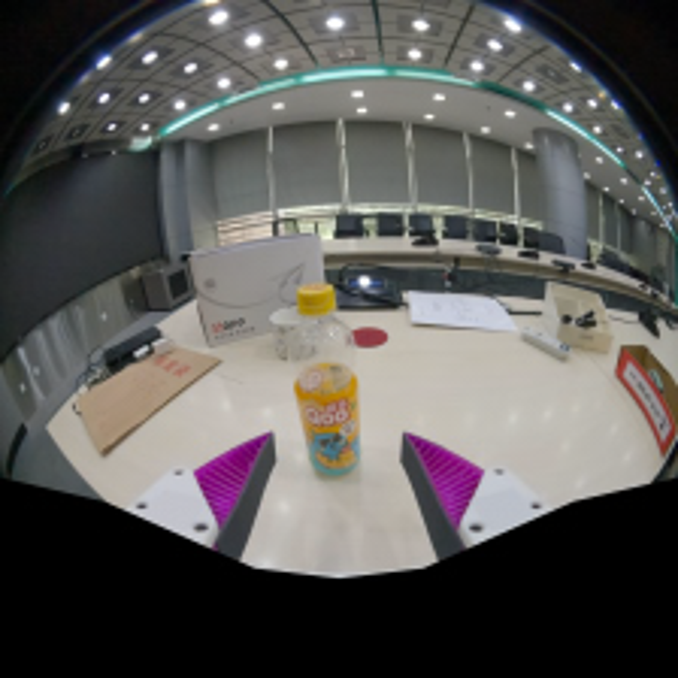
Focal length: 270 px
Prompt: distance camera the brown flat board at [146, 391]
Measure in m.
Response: Its depth is about 0.422m.

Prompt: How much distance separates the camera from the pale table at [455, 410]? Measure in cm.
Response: 35.8cm.

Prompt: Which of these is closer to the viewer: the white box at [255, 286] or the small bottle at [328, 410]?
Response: The small bottle is closer.

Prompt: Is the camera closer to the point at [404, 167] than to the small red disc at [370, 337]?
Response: no

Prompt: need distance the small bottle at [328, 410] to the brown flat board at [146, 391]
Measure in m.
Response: My estimate is 0.431m.

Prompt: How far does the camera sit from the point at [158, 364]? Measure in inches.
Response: I'd estimate 20.4in.

